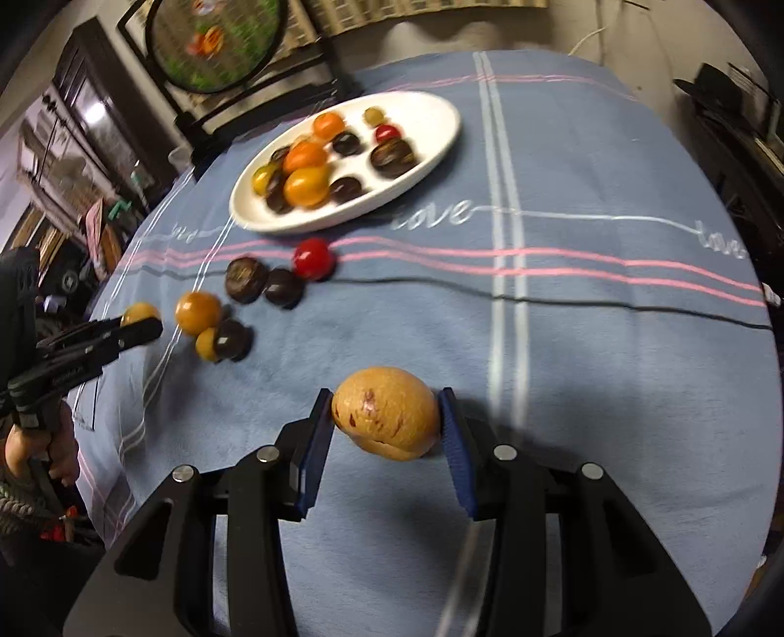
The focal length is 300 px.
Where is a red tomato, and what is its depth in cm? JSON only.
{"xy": [314, 259], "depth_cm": 20.9}
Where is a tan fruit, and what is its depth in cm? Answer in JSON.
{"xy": [385, 407], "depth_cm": 9.8}
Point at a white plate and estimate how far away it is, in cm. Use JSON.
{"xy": [428, 122], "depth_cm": 27.5}
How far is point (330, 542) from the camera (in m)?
0.128
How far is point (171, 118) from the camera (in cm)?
101.5
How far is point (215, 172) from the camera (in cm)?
44.7
